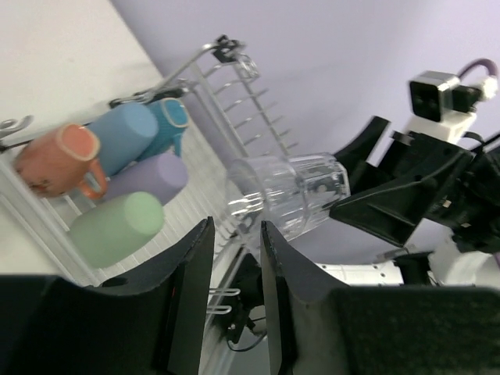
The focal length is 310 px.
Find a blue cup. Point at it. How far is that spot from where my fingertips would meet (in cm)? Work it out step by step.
Where the fingertips would meet: at (236, 226), depth ≈ 14.9 cm
Blue cup: at (126, 130), depth ≈ 38.2 cm
Ahead = object depth - fingertip depth = 38.2 - 14.9 = 23.3 cm
Right of the fingertips ≈ -14.8 cm
Down from the fingertips ≈ -9.1 cm
Total distance = sqrt(ahead^2 + right^2 + down^2) = sqrt(23.3^2 + (-14.8)^2 + (-9.1)^2) = 29.1 cm
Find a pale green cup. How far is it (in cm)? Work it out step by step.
Pixel: (112, 230)
Opposite edges: (79, 250), (159, 202)
Size in pixels = sqrt((159 - 79)^2 + (250 - 202)^2) = 93 px
True size ≈ 10.7 cm
Depth = focal length * true size / size in pixels = 310 * 10.7 / 93 = 35.7 cm
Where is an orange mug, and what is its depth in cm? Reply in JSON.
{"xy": [55, 163], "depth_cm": 32.4}
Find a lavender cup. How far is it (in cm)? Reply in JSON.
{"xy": [160, 176], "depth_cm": 38.9}
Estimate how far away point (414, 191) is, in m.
0.269
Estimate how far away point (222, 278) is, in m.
0.627
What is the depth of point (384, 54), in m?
0.611
